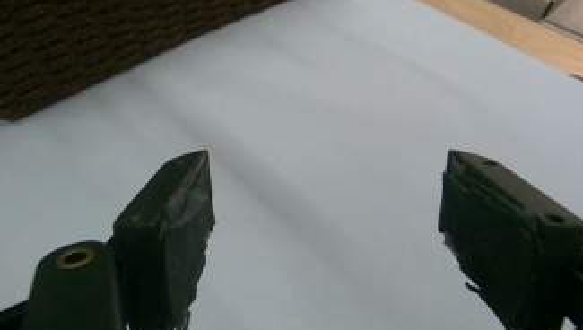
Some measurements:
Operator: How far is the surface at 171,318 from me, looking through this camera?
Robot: Maybe 72 mm.
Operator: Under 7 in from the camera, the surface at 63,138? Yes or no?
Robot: No.
